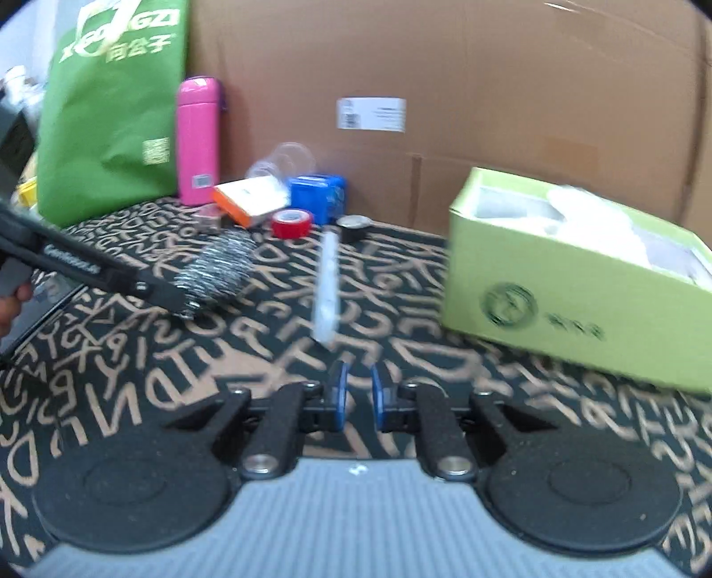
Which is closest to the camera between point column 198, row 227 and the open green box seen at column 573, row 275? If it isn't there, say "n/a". The open green box seen at column 573, row 275
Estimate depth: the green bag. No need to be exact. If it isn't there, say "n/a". Around 342 mm
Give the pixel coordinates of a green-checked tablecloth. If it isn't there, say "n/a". n/a
